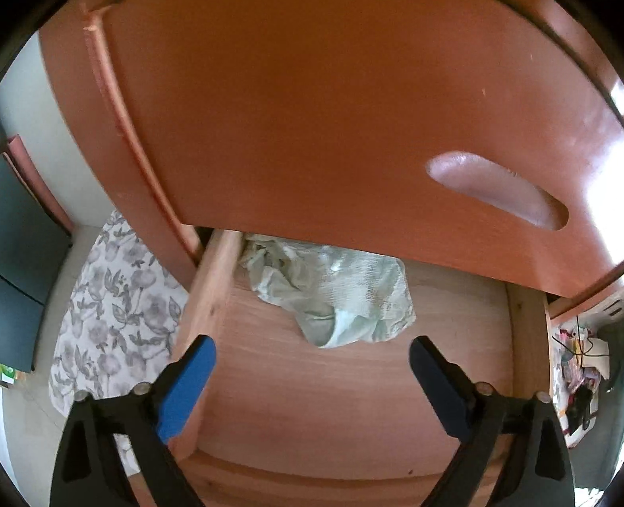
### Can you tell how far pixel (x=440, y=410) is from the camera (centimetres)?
Roughly 6.6 centimetres.

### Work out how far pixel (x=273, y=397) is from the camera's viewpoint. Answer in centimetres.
Roughly 19.5 centimetres.

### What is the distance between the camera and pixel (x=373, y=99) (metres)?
Roughly 0.065 metres.

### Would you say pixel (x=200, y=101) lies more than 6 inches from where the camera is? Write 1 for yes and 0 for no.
0

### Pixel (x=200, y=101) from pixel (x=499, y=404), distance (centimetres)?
Roughly 14.5 centimetres.

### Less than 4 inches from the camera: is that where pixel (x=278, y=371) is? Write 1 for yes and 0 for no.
0

